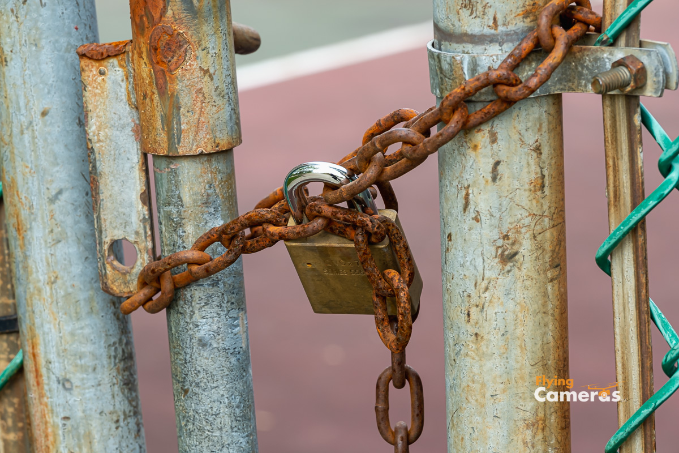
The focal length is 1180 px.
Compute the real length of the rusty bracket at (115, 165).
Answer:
Roughly 12.7 cm.
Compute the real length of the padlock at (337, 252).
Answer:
Roughly 7.9 cm.
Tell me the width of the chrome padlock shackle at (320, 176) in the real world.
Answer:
About 4.0 cm across.
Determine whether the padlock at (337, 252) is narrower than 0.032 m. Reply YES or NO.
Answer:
NO
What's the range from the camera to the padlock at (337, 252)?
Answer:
About 56.3 cm from the camera.
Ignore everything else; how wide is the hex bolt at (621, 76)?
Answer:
About 1.3 cm across.
